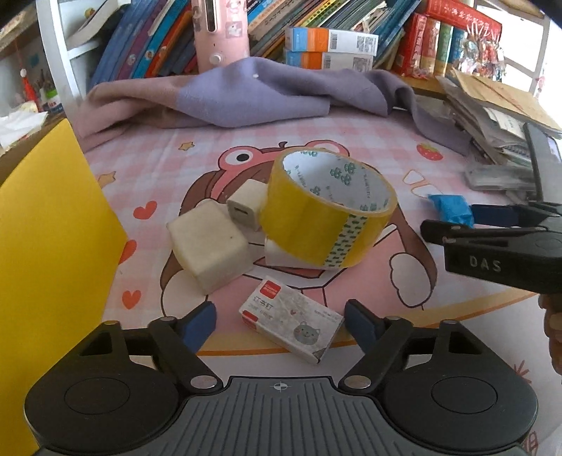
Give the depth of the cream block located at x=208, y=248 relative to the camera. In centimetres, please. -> Around 15.6 cm
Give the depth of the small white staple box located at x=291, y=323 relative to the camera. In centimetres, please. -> Around 14.0 cm
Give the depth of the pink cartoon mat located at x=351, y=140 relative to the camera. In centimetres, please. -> Around 28.6 cm
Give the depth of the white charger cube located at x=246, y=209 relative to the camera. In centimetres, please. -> Around 18.3 cm
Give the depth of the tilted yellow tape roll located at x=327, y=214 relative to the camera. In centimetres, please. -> Around 13.3 cm
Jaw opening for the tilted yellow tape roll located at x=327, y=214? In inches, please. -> Around 2.9 in
